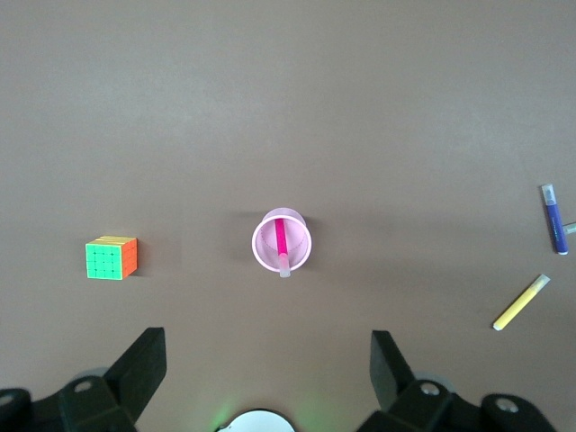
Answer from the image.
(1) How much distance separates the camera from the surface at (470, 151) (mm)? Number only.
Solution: 596
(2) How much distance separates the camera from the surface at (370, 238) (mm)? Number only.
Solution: 625
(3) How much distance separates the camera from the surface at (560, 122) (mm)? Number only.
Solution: 585
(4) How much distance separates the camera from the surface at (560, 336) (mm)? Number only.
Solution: 655
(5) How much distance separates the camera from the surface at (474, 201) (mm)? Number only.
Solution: 611
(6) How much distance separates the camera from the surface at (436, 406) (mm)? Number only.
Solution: 97
